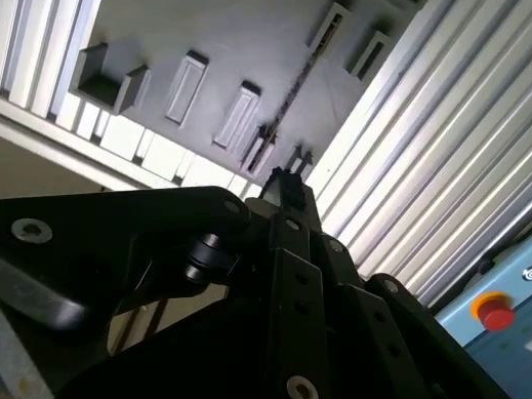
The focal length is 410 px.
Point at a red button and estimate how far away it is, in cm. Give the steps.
Position in the image: (495, 315)
Edges: (487, 301), (505, 329)
Apparent size = √((505 - 487)² + (329 - 301)²) = 33 px
Physical size ≈ 3.0 cm
Distance from the camera = focal length × physical size / apparent size = 410 × 3.0 / 33 = 37.3 cm
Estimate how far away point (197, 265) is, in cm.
10.7
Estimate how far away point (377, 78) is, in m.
0.327
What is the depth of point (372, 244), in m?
0.407
